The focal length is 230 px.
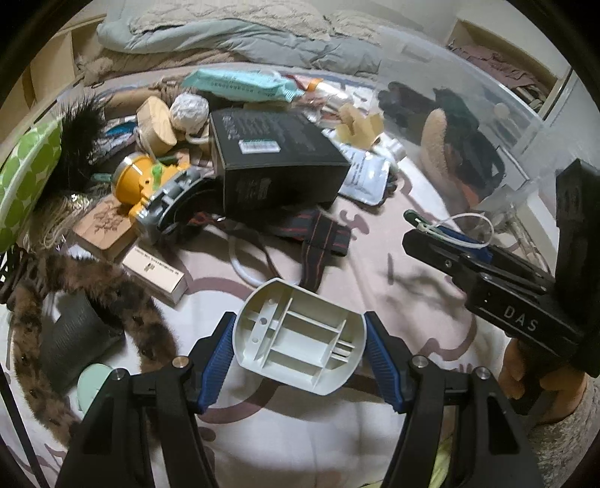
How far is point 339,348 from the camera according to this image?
108 millimetres

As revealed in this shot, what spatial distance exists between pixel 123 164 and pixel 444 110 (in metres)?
0.402

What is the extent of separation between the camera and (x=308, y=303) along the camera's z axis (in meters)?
0.113

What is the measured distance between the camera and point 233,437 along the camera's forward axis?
11.4cm

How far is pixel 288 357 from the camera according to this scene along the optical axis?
105 millimetres

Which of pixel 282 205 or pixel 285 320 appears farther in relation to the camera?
pixel 282 205

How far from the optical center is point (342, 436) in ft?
0.407

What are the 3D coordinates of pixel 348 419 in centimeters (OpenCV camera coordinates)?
(3.6, 11.5, 13.2)

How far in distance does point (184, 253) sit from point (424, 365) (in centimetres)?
18.6

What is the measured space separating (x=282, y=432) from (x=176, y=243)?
0.172 metres

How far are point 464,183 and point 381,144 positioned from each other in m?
0.152

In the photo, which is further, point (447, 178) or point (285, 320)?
point (447, 178)

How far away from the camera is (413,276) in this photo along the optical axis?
0.677 feet

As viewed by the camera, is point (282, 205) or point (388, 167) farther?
point (388, 167)

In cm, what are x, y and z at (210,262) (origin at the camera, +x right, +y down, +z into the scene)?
(-7.1, 0.5, 17.9)

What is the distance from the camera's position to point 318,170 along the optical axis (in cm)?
16.4

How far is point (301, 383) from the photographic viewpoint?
3.90 inches

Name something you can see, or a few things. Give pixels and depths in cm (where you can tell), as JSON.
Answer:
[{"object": "small white carton", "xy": [158, 270], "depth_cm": 14.7}, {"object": "black rectangular cardboard box", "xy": [274, 161], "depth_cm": 14.6}, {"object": "pink-and-white patterned bed sheet", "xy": [375, 263], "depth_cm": 20.5}, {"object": "yellow-and-grey headlamp", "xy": [150, 188], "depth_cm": 14.7}, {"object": "teal wipes packet", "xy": [244, 86], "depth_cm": 20.4}, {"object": "brown spotted furry band", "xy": [94, 278]}]
